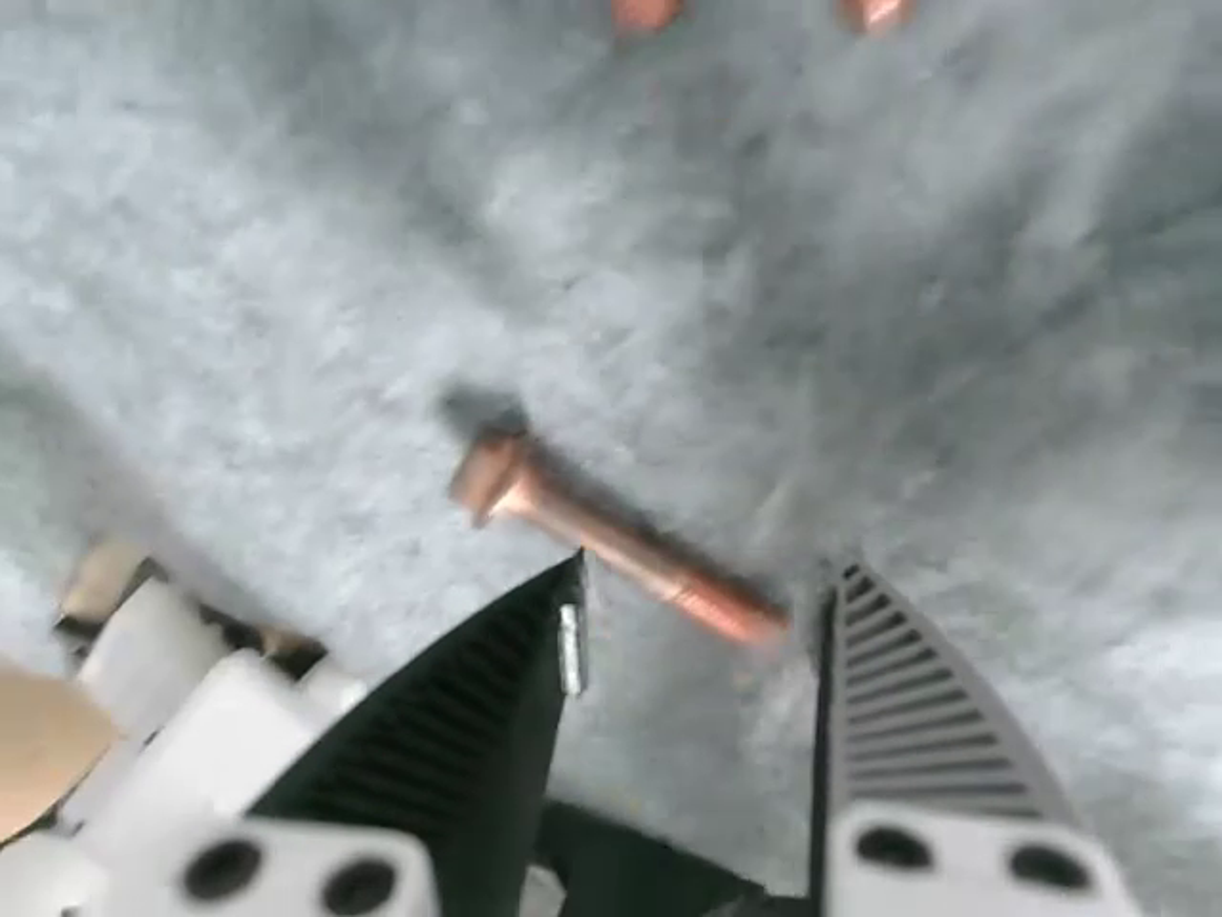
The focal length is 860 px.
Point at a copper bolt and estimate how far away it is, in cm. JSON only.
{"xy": [611, 545], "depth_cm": 16.1}
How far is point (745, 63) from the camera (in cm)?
11.0
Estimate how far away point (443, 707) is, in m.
0.10
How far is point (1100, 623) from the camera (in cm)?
14.4
